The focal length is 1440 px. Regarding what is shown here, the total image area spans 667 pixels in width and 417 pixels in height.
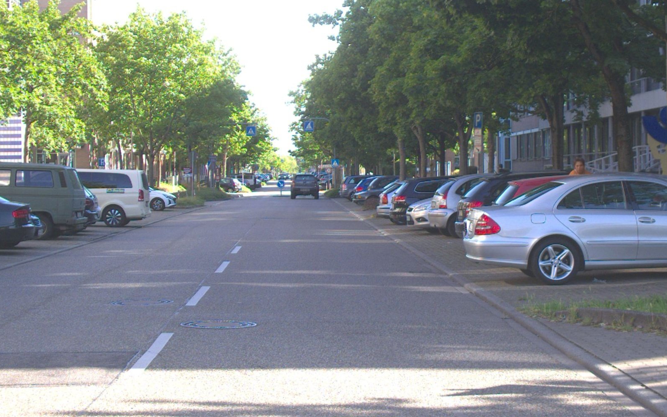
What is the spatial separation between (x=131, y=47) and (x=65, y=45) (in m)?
8.68

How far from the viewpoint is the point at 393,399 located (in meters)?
9.96

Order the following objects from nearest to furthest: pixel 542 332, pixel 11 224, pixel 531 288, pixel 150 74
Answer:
pixel 542 332 → pixel 531 288 → pixel 11 224 → pixel 150 74

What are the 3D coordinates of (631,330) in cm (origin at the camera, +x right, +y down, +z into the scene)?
(283, 114, 1373)

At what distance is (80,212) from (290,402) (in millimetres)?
27212

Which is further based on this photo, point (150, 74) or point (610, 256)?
point (150, 74)

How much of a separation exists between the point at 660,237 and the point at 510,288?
2101 mm

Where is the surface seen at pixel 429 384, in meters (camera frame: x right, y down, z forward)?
(0.71, 1.30, 10.79)

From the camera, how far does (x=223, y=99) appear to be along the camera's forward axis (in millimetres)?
77810

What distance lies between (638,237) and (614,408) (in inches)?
386

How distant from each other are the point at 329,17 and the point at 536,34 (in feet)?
98.0

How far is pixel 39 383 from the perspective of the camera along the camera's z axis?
1068 centimetres

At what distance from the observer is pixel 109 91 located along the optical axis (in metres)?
68.9

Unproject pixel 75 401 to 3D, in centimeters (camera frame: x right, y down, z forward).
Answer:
(-174, 130, 976)

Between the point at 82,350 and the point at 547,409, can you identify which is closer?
the point at 547,409

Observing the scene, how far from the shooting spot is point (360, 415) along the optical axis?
30.3ft

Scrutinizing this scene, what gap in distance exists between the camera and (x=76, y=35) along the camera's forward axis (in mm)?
70554

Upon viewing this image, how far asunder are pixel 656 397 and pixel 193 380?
133 inches

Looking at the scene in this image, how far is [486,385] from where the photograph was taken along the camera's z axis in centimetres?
1076

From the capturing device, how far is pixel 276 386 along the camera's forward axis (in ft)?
34.6

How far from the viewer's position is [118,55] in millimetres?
75465

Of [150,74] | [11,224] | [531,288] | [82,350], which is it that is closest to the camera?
[82,350]

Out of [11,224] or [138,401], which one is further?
[11,224]
